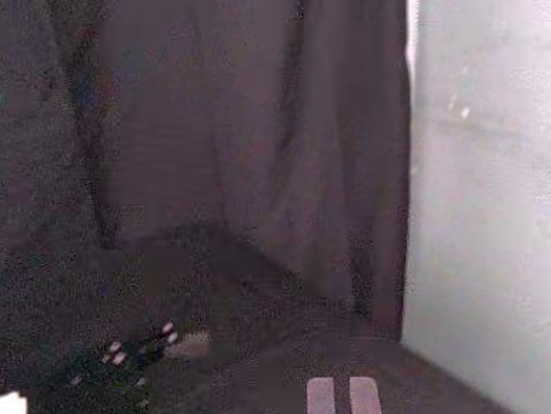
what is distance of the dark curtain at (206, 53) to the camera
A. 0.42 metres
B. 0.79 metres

B

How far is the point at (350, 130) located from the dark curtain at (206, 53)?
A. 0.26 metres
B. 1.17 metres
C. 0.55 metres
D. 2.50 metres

A

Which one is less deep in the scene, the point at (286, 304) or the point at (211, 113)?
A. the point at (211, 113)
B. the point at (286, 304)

B

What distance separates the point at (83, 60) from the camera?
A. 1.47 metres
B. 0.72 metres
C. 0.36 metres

B

